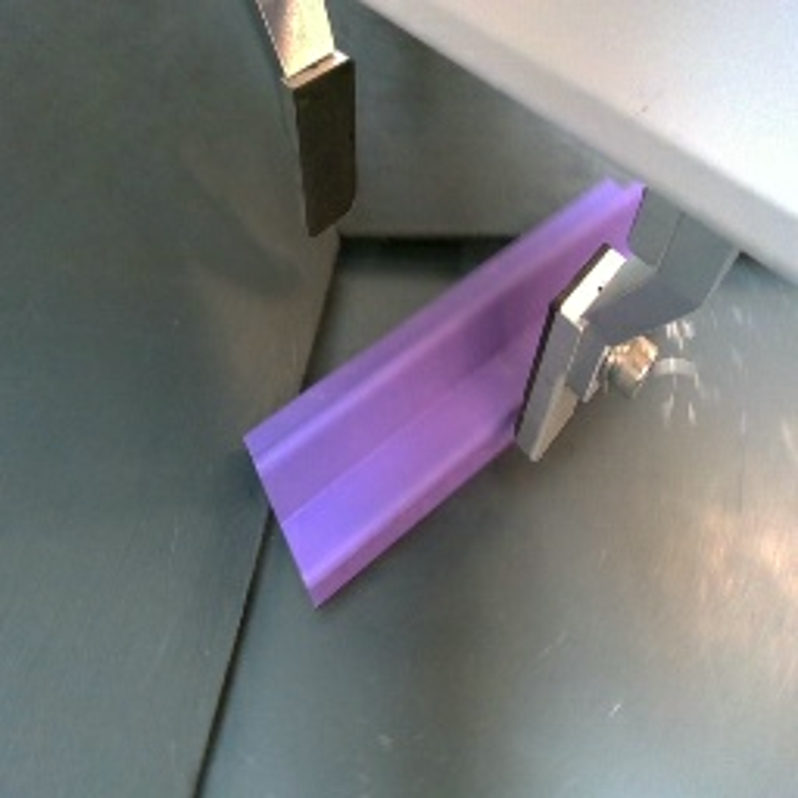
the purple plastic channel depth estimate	5.3 inches
